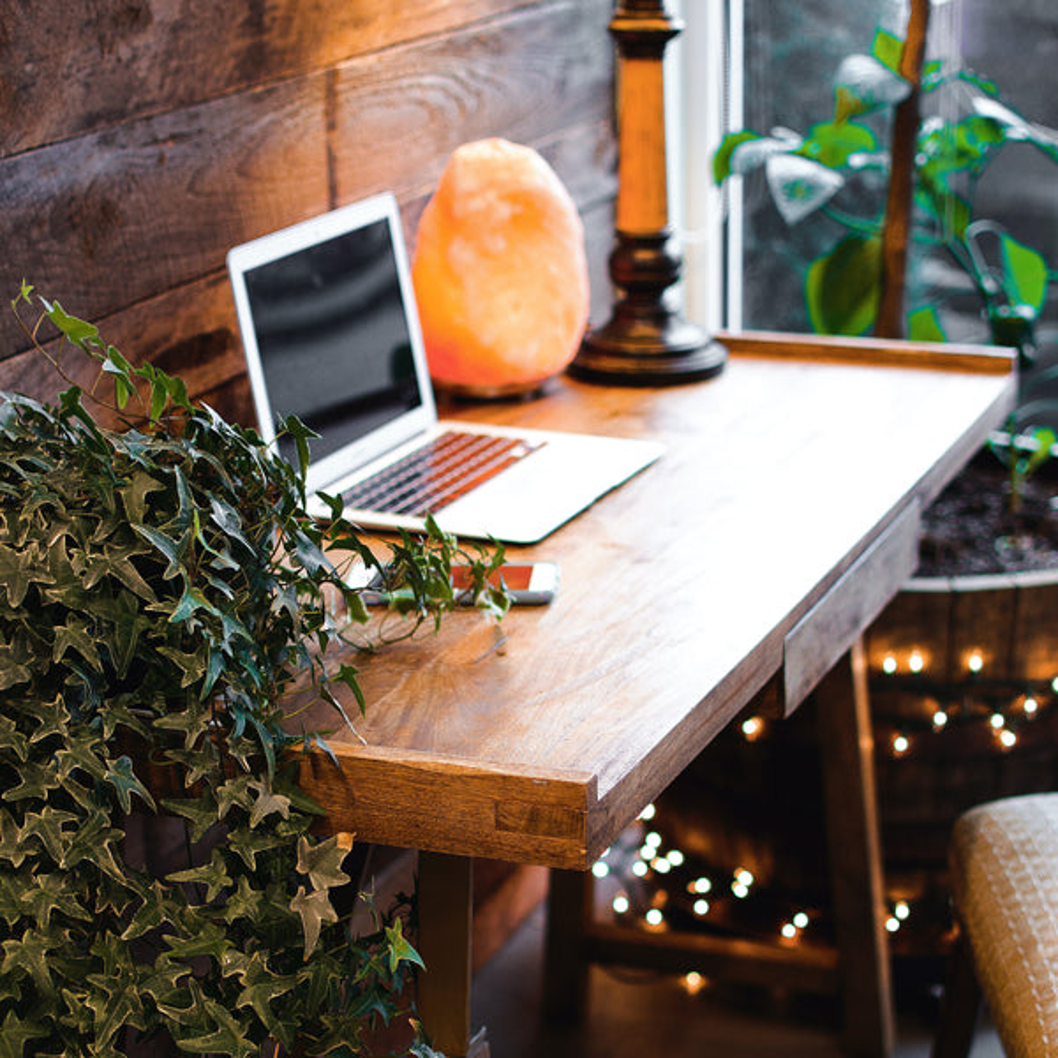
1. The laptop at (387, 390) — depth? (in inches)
78.7 inches
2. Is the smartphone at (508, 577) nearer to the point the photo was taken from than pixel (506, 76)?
yep
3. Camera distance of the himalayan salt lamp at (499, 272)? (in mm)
2103 millimetres
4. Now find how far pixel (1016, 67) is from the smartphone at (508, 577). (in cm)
116.4 centimetres
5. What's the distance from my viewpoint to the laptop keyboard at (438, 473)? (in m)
1.954 metres
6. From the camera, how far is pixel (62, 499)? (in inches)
58.8 inches
